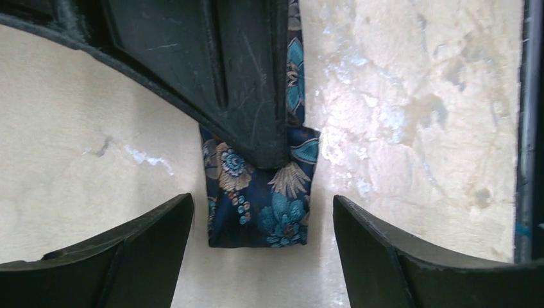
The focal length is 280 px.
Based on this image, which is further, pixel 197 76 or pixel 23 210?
pixel 23 210

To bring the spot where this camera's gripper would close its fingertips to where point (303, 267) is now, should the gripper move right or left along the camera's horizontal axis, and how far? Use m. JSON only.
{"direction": "right", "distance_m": 0.024}

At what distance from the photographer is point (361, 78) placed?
17.2 cm

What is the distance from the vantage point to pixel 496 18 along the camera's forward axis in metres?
0.18

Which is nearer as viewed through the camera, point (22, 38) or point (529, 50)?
point (22, 38)

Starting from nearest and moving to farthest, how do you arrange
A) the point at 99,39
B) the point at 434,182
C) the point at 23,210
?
the point at 99,39, the point at 23,210, the point at 434,182

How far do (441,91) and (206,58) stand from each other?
0.514 ft

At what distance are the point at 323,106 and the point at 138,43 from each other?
0.356 feet

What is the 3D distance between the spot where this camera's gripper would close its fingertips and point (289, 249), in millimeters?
38

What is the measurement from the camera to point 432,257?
6.9 cm

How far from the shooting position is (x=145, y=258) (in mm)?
94

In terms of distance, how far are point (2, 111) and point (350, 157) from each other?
0.642 feet

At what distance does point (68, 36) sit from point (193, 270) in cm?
12.8

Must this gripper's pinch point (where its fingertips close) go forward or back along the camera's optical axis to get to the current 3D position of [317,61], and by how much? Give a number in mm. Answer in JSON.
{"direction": "forward", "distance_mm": 21}

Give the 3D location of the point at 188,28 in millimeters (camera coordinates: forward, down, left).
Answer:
(87, -40, 27)

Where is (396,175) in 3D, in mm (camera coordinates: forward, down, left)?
(173, 13, -76)

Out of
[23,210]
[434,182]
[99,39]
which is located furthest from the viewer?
[434,182]

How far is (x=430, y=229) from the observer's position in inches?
6.87

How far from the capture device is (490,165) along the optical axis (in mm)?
181

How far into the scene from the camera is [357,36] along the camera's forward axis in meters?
0.17

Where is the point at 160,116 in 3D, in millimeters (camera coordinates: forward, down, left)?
(157, -22, 66)

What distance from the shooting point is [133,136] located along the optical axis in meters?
0.15

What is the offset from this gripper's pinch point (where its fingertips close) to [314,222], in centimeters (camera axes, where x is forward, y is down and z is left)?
(1.8, 1.6, -3.1)

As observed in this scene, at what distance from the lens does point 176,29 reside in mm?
87

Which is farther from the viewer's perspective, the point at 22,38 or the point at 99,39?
the point at 22,38

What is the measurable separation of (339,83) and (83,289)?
0.15 meters

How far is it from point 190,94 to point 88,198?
10.1cm
